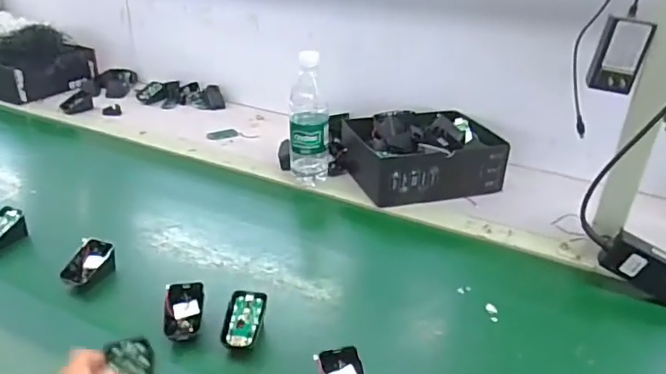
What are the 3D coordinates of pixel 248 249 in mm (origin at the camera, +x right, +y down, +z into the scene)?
(-124, 91, 750)

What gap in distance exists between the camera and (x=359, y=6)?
108.9 centimetres

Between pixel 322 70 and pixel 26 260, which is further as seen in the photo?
pixel 322 70

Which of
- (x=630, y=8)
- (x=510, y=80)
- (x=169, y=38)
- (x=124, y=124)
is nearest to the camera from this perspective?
(x=630, y=8)

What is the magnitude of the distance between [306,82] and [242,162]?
234 mm

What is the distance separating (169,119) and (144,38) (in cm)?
32.2

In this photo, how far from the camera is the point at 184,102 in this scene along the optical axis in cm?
124.1

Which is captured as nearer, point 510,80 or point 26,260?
point 26,260

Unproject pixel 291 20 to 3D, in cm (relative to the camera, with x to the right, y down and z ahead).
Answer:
(-9.2, -36.7, 113.9)

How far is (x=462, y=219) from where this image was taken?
81.3 cm

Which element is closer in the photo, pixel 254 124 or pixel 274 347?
pixel 274 347

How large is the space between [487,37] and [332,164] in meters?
0.389

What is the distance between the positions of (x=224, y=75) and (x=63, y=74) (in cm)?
41.1

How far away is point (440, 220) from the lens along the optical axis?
80.6 centimetres

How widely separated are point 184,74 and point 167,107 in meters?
0.134

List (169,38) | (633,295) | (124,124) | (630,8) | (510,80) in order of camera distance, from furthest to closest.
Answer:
(169,38) → (124,124) → (510,80) → (633,295) → (630,8)

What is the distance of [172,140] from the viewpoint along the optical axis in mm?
1062

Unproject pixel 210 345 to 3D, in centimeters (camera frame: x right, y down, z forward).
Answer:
(-14.2, 18.3, 59.5)

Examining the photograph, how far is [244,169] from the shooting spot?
96.2cm

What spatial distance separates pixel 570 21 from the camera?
0.874 m

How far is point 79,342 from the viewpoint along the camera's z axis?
1.959 ft

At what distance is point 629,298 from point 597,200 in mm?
136

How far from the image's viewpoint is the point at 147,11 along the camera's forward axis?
4.319 feet
